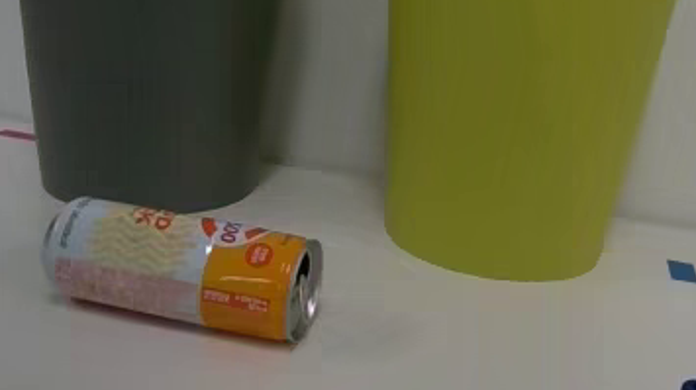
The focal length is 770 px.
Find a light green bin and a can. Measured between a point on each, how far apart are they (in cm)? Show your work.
Light green bin: pixel (522, 75), depth ≈ 45.2 cm
Can: pixel (200, 271), depth ≈ 37.0 cm
Gap in the image plane ≈ 19.7 cm
Depth gap = 45.2 - 37.0 = 8.2 cm
Total distance = sqrt(gap in the image plane^2 + depth gap^2) = sqrt(19.7^2 + 8.2^2) = 21.3 cm
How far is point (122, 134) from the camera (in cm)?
51.1
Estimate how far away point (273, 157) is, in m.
0.693
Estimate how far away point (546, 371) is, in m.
0.394
